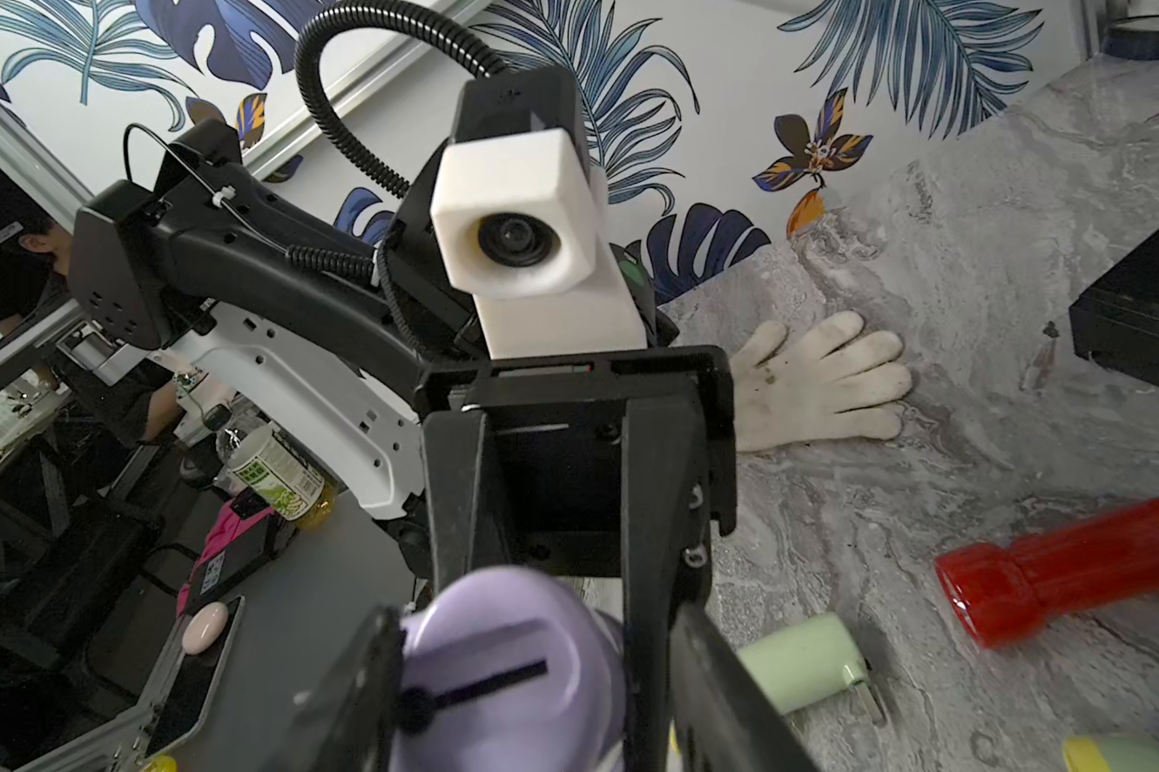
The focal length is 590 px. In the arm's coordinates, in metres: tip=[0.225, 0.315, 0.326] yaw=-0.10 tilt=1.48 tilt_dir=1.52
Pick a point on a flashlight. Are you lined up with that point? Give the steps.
Flashlight: at (499, 693)
Going straight down, the gripper lands at: (549, 648)
Error right in the image ≈ -0.010 m
Error up in the image ≈ -0.004 m
Image right, in the arm's axes = (cos(yaw), sin(yaw)) = (cos(-0.10), sin(-0.10)) = (0.995, -0.100)
Image up, in the arm's axes = (-sin(yaw), cos(yaw)) = (0.100, 0.995)
Move = error right × image right + error up × image up = -0.010 × (0.995, -0.100) + (-0.004) × (0.100, 0.995) = (-0.010, -0.003) m
New position = tip + move = (0.225, 0.315) + (-0.010, -0.003) = (0.215, 0.312) m
Length of the move = √((-0.010)² + (-0.003)²) = 0.010 m
Lined up (within 0.02 m)? 0.010 < 0.02, so yes
